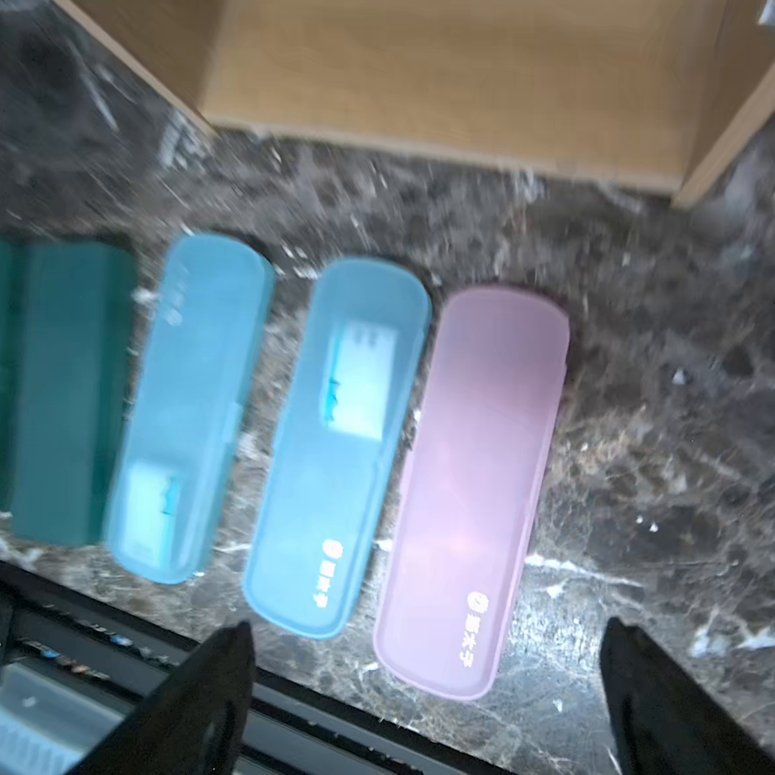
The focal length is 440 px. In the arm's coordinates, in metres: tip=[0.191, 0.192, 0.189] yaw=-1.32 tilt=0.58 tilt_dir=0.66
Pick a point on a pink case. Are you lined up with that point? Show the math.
Pink case: pixel (470, 490)
Spot straight below the gripper: (499, 496)
Gap right in the picture ≈ -0.017 m
Gap up in the picture ≈ 0.002 m
Picture right, in the arm's axes = (cos(yaw), sin(yaw)) = (cos(-1.32), sin(-1.32)) = (0.248, -0.969)
Picture up, in the arm's axes = (-sin(yaw), cos(yaw)) = (0.969, 0.248)
Move = gap right × picture right + gap up × picture up = -0.017 × (0.248, -0.969) + 0.002 × (0.969, 0.248) = (-0.002, 0.017) m
Goal = tip + move = (0.191, 0.192) + (-0.002, 0.017) = (0.189, 0.209) m
Length of the move = √((-0.002)² + 0.017²) = 0.017 m
Lined up (within 0.02 m)? 0.017 < 0.02, so yes
